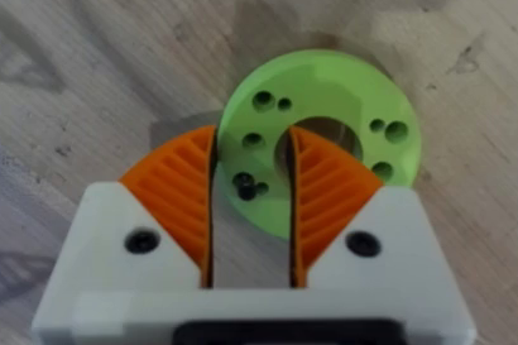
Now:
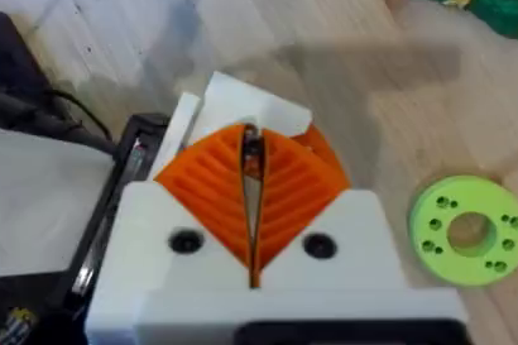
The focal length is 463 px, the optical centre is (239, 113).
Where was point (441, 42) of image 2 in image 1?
out of view
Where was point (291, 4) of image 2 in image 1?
out of view
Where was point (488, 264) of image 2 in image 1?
hidden
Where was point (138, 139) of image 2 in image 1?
moved
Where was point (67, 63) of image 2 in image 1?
out of view
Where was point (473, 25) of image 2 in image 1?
out of view
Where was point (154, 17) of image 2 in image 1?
out of view
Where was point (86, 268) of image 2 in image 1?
out of view
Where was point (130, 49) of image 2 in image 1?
out of view
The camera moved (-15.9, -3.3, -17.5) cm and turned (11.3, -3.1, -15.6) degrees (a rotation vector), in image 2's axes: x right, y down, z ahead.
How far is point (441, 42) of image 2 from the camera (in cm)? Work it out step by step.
In image 1: out of view, so can't triangulate
Depth by eye ~ 37.0 cm
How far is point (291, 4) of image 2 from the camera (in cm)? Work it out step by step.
In image 1: out of view, so can't triangulate
Depth by eye ~ 38.1 cm
